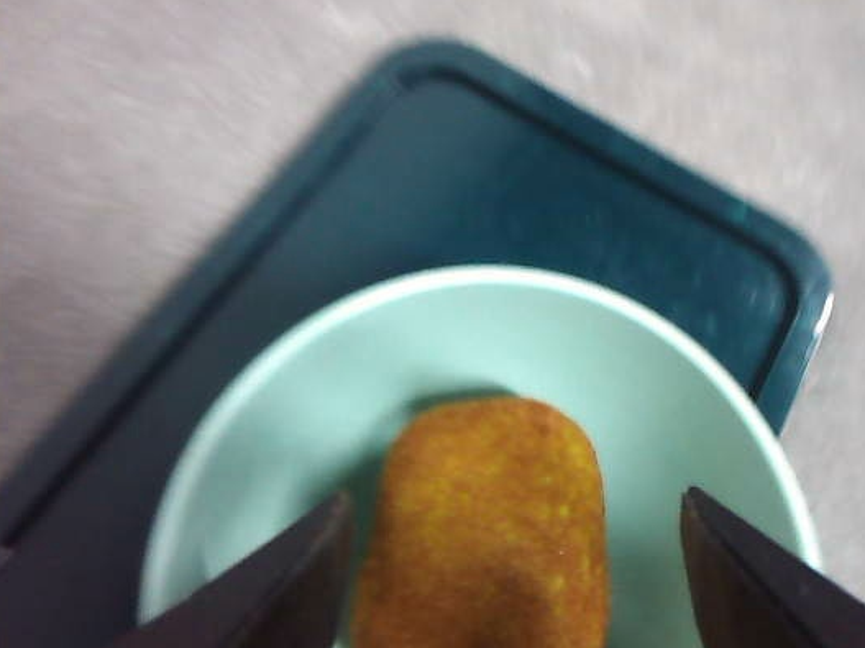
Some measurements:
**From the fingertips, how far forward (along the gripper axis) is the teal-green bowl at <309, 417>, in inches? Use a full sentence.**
Looking down the gripper's axis, the fingertips are behind the teal-green bowl at <309, 417> by 1.8in.

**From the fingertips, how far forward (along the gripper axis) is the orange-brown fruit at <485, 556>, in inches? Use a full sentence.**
Looking down the gripper's axis, the fingertips are behind the orange-brown fruit at <485, 556> by 0.7in.

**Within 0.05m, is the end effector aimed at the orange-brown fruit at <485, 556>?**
Yes

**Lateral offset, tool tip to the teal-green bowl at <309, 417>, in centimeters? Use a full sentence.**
The side-to-side move that centers the gripper on the teal-green bowl at <309, 417> is 4.8cm left.

